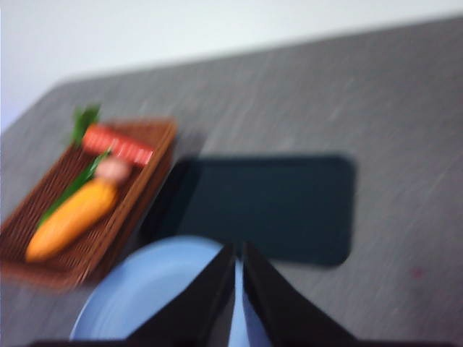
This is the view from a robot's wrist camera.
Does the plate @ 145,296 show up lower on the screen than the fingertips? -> Yes.
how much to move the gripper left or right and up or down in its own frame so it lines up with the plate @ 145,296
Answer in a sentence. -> It's 106 mm left and 197 mm down.
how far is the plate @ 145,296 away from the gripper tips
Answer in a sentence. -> It measures 297 mm.
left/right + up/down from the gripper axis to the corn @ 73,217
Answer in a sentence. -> Go 221 mm left and 145 mm down.
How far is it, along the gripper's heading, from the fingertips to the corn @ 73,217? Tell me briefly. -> 286 mm ahead.
